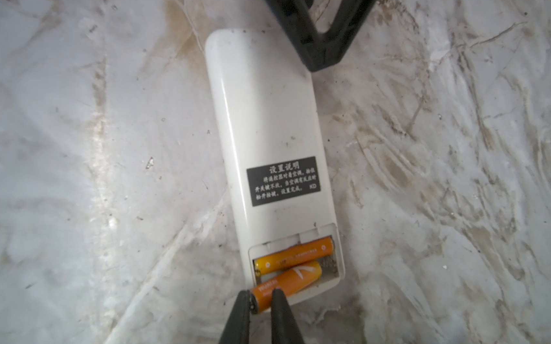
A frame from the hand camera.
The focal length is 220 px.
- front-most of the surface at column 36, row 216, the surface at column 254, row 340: surface at column 36, row 216
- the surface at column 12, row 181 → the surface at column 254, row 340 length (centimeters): 13.4
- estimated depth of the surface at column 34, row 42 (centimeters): 9.6
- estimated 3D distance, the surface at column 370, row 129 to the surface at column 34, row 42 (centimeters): 18.9
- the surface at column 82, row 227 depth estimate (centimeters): 9.4
